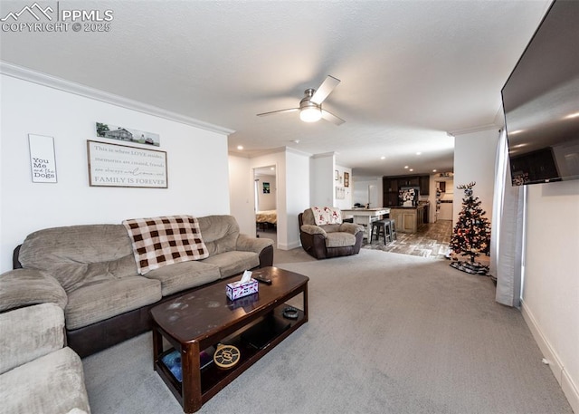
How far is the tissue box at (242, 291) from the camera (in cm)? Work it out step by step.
Edges: (225, 293), (258, 283)
Actual span ~ 26.5 cm
Span in the image = sqrt((258 - 225)**2 + (293 - 283)**2) = 34 px
Focal length ~ 220 px
Distance = focal length * actual span / span in the image = 220 * 26.5 / 34 = 171.5 cm
